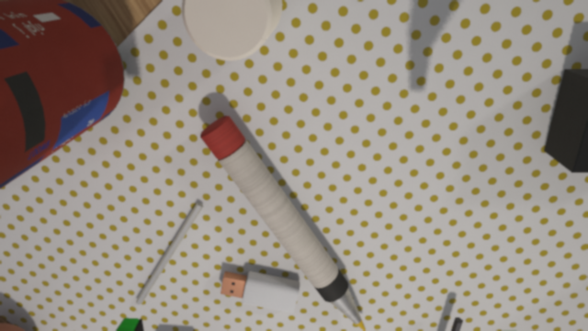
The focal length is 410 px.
From the camera's viewpoint, is the cylinder near (231,25) closer in than the point at (417,239)? (Y/N) Y
How far does the camera sit from the plug near (262,290)? No need to be exact. about 21 cm
what depth is the marker near (279,214) at
No need to be exact. about 18 cm
Could you check if the point at (446,85) is closer to the camera than 11 cm? (Y/N) N
Say which is nearer to the lens: the point at (480,231) or the point at (470,79). the point at (470,79)
The point at (537,212) or the point at (583,103): which one is nearer the camera? the point at (583,103)
Please give distance of the point at (446,85) from the cylinder near (231,25). No need to be exact. about 10 cm
what depth is the point at (334,282) at
No need to be exact. about 20 cm
